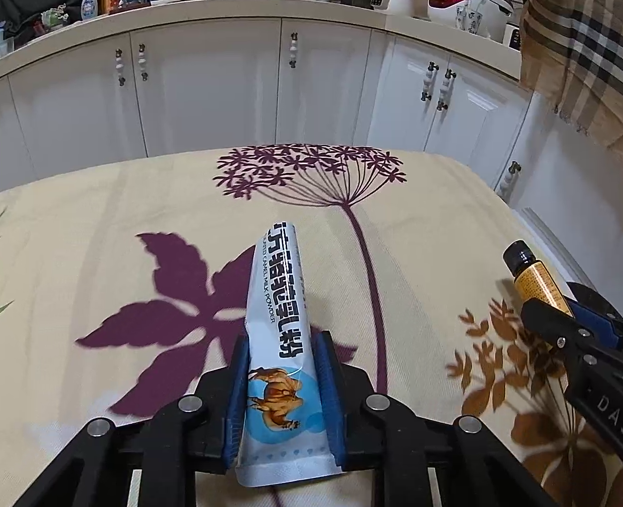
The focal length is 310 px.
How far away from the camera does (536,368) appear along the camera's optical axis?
0.452 ft

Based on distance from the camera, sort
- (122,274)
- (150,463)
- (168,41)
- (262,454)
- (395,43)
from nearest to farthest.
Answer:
(150,463), (262,454), (122,274), (168,41), (395,43)

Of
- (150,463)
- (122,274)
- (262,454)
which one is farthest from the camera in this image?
(122,274)

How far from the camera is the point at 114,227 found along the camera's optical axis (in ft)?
0.585

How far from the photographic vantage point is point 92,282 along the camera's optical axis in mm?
144

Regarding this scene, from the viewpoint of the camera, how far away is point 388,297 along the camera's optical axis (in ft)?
0.540

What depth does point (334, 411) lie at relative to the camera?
0.256ft

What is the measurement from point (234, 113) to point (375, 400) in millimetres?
976

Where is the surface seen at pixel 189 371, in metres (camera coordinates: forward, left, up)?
(0.120, 0.053, -0.052)

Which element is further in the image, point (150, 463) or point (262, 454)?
point (262, 454)

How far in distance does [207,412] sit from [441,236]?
0.628 feet

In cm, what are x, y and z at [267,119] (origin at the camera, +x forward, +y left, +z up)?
(94.0, 13.8, 44.3)

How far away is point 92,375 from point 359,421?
4.75 inches

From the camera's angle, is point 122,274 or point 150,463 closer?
point 150,463

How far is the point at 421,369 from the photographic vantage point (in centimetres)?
13.5

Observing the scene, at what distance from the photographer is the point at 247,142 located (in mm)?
979

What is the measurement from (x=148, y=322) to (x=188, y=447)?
9.1 centimetres

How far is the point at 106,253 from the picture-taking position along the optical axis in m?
0.161

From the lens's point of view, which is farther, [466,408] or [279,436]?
[466,408]

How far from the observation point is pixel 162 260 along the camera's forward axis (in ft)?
0.537

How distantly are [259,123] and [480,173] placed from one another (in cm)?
68.6

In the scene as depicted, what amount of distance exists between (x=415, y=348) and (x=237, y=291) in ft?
0.315

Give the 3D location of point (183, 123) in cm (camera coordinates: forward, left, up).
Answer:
(84.4, 39.3, 41.6)
